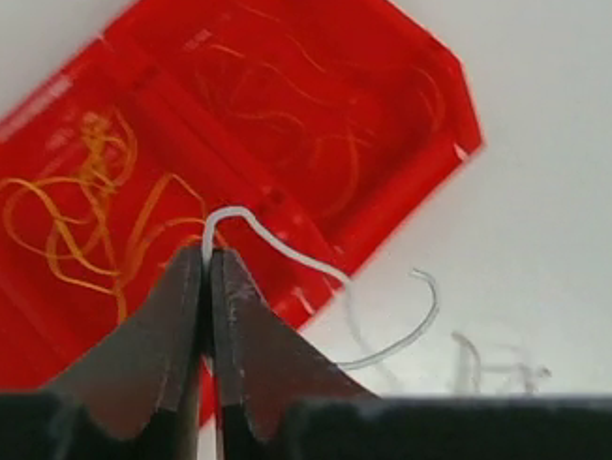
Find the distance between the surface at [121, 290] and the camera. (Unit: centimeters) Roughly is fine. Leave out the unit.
40
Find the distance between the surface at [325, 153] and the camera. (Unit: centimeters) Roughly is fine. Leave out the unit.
43
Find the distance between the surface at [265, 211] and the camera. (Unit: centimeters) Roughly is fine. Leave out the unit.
35
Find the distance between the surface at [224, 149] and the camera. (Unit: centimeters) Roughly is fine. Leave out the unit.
35
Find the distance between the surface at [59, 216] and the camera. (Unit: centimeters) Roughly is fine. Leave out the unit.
40
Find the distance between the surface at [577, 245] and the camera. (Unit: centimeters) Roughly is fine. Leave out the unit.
45
